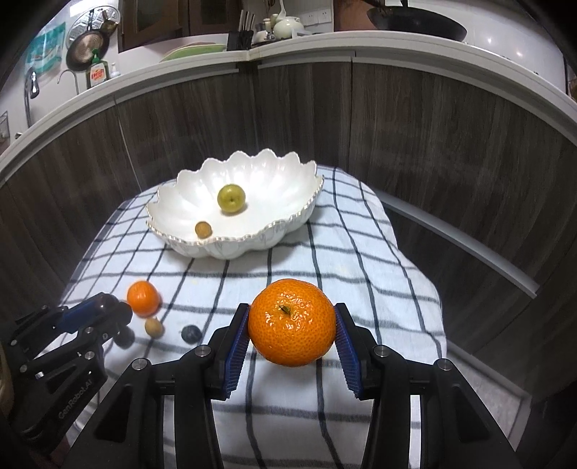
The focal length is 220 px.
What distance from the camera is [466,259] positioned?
395 millimetres

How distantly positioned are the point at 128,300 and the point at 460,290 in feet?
2.196

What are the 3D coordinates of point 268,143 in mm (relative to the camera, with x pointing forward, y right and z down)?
(712, -80, -365)

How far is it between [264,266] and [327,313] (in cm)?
19.2

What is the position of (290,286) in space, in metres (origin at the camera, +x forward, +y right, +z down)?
(0.108, 0.000, 0.019)

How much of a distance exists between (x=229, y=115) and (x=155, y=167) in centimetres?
28.9

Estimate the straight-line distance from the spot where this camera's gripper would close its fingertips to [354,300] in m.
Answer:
0.126

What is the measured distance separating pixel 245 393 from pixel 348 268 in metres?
0.184

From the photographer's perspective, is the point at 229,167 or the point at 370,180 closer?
the point at 229,167

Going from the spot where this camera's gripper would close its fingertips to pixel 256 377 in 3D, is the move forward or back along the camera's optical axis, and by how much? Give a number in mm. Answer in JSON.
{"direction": "forward", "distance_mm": 48}

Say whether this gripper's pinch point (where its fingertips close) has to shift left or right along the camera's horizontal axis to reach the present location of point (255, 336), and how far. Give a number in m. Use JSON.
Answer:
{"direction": "left", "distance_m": 0.018}

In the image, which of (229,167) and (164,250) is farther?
(229,167)

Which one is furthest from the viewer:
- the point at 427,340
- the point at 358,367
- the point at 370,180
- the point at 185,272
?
the point at 370,180

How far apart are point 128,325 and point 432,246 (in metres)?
0.607

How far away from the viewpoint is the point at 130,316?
140 millimetres

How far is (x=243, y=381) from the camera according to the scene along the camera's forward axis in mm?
175

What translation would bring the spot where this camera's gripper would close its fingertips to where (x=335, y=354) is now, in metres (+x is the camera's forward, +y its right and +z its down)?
(0.061, 0.041, 0.064)

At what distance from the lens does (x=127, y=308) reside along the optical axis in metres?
0.140

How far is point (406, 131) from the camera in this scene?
0.370m

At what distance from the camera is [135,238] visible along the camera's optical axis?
0.344m

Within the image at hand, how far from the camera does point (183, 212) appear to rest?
1.206 feet

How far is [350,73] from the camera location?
1.218 ft

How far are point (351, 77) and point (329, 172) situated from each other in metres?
0.242

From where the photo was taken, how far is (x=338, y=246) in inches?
11.72

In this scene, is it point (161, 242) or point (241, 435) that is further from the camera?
point (161, 242)

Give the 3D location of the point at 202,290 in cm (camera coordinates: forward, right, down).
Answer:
(25.9, -11.0, 5.3)

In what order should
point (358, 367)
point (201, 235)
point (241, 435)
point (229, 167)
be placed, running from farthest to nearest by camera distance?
point (229, 167), point (201, 235), point (241, 435), point (358, 367)
